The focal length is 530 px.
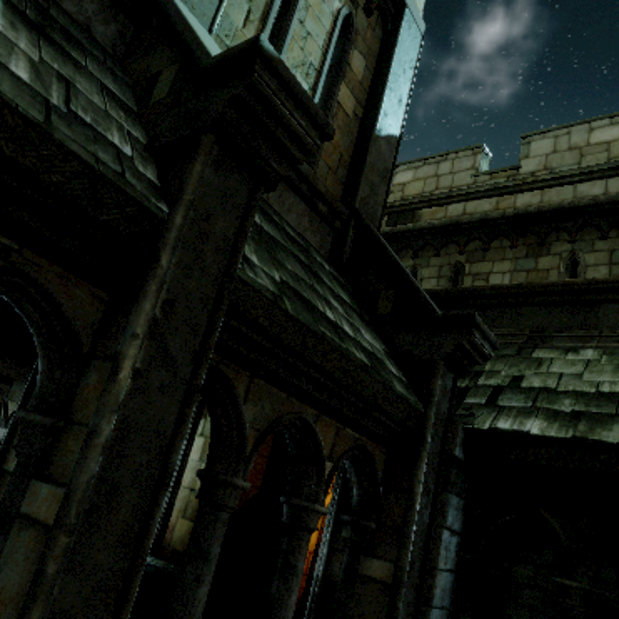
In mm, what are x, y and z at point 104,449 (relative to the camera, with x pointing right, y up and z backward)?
(-888, -607, -2221)

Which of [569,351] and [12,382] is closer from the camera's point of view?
[569,351]

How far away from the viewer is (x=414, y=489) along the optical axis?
463 cm

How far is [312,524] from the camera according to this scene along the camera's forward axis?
4062 mm

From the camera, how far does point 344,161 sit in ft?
22.4

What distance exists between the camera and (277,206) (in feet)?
18.7

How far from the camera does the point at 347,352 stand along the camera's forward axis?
13.0 ft

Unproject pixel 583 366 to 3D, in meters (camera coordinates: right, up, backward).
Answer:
(2.81, -0.60, -5.69)

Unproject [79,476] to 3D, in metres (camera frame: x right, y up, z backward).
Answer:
(-0.96, -0.69, -2.13)

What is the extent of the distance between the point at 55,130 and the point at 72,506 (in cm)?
157

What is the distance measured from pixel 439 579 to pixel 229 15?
5.59 m

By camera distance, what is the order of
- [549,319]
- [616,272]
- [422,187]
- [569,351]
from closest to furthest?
[569,351]
[549,319]
[616,272]
[422,187]

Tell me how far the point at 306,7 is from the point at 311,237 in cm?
263

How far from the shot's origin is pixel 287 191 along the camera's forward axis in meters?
5.83

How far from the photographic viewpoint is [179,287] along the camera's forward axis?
262 centimetres

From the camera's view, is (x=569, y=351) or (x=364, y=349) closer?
(x=364, y=349)

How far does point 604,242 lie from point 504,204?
2.10 metres

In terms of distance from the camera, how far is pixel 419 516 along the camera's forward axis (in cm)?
470

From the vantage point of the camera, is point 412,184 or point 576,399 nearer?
point 576,399

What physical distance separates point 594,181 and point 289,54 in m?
7.26

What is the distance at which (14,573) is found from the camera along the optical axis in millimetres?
2150

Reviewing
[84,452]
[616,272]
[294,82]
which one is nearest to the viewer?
[84,452]

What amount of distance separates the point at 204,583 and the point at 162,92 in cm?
310
